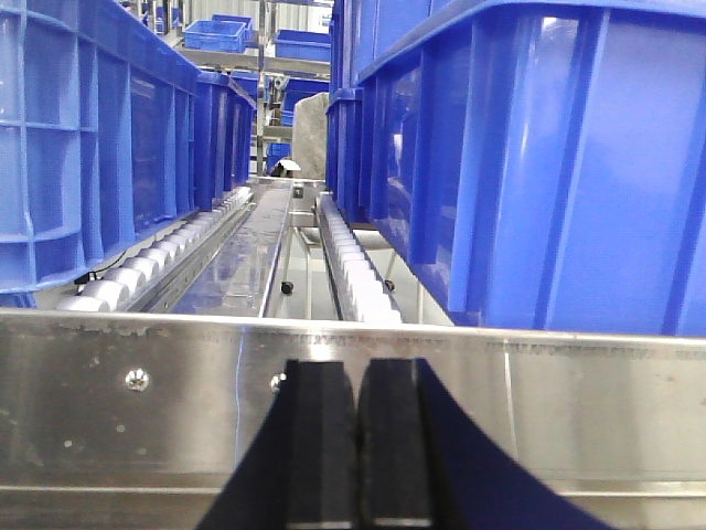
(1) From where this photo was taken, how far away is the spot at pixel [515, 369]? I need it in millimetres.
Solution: 238 millimetres
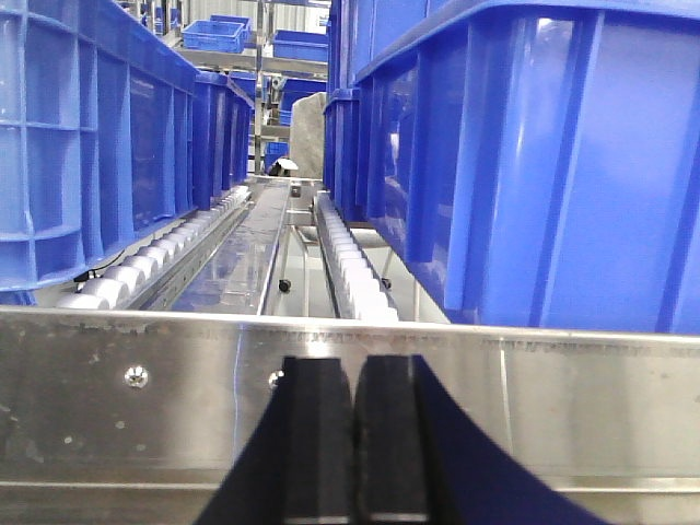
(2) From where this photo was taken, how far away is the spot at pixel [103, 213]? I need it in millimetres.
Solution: 353 millimetres
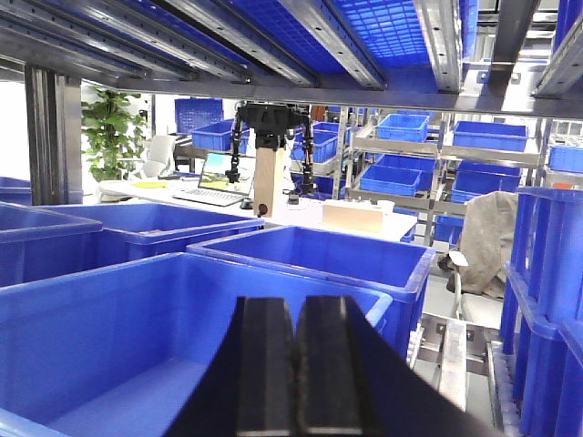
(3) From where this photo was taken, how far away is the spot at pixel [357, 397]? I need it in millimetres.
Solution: 83 millimetres
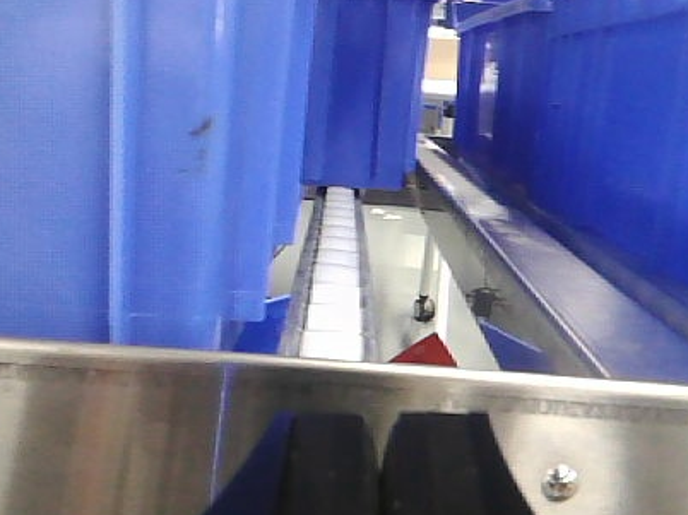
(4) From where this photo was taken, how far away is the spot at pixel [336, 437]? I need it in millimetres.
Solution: 104 millimetres
